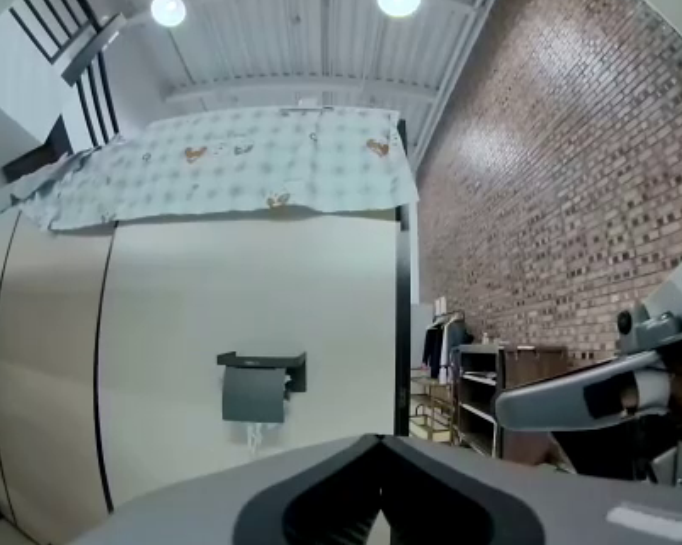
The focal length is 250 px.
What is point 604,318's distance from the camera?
112.4 cm

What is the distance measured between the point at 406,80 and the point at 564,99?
4.04 m

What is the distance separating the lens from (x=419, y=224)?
18.802 feet

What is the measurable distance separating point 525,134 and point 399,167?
2493mm

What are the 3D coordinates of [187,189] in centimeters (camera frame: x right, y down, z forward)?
(-45.5, -25.3, 71.0)

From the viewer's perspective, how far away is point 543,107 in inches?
70.28

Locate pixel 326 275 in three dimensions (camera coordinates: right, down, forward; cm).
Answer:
(-3.6, 0.8, 64.3)

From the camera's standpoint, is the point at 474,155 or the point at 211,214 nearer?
the point at 211,214

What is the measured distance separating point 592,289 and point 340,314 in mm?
1820

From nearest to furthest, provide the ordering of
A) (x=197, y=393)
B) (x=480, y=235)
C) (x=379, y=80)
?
(x=197, y=393) < (x=480, y=235) < (x=379, y=80)

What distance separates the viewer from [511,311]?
2222 millimetres

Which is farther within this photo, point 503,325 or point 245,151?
point 503,325

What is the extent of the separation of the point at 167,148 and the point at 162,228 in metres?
0.30

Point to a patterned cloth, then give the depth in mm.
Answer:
(241, 158), 732 mm

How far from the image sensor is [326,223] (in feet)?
2.24

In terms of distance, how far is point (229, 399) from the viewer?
45.6cm

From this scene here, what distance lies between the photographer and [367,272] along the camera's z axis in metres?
0.64

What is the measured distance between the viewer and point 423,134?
18.024ft
